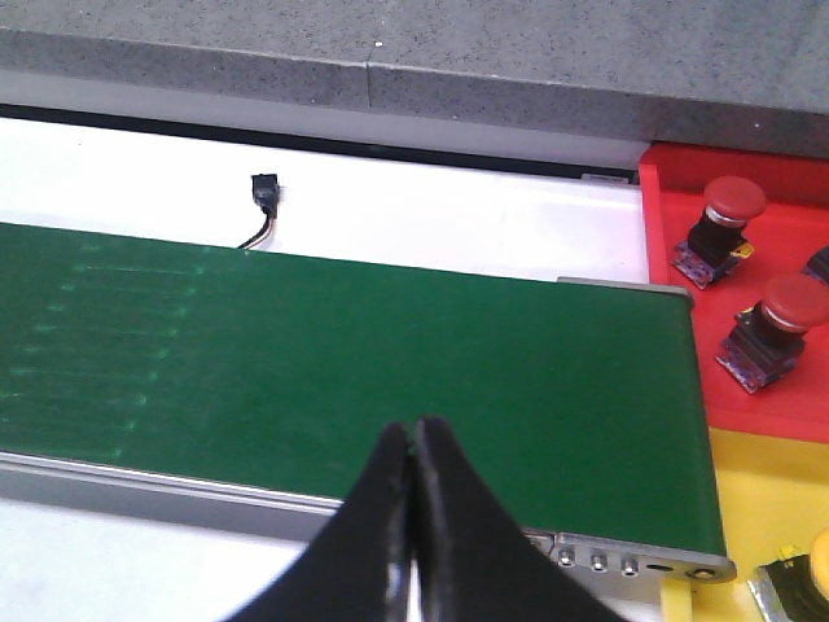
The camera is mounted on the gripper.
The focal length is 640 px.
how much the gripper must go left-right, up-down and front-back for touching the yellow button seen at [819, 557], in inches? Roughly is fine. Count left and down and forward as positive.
-7, +5, +5
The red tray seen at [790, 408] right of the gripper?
Yep.
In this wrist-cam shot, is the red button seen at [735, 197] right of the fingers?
Yep.
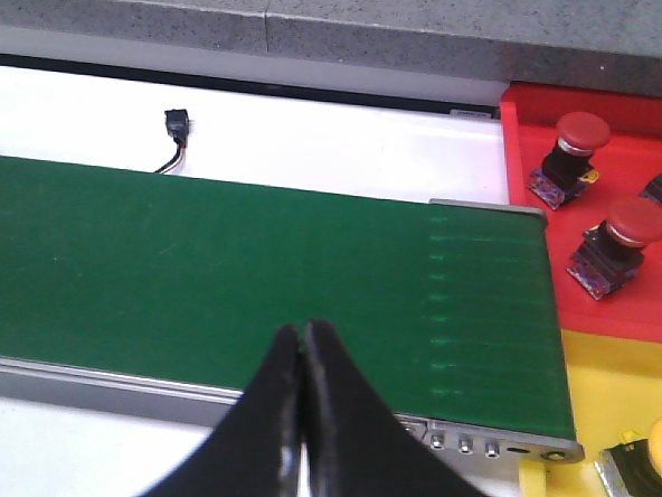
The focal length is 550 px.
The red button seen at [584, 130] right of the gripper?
Yep.
